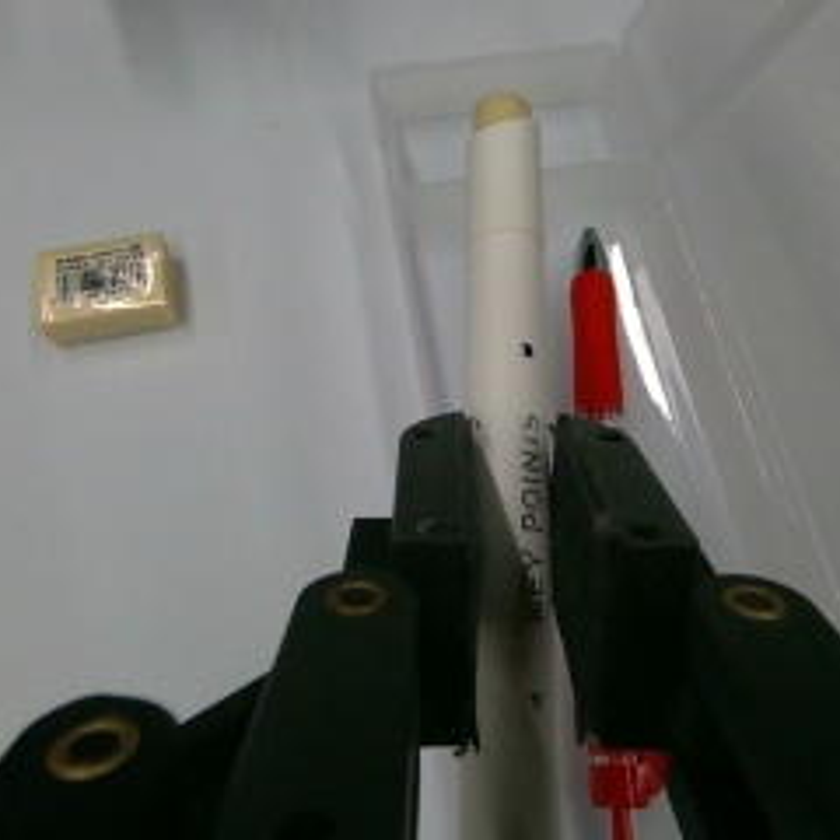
Query: In image coordinates, must the eraser located at column 106, row 295 move up or down to reach the red pen located at column 628, row 771? Answer in JSON.
Result: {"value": "down"}
Query: The red pen located at column 628, row 771 is the destination. Which way should the eraser located at column 106, row 295 be pushed: left or right? Answer in JSON.
Result: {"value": "right"}
Query: Does the eraser located at column 106, row 295 measure under 0.015 m across? Answer in JSON.
Result: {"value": false}
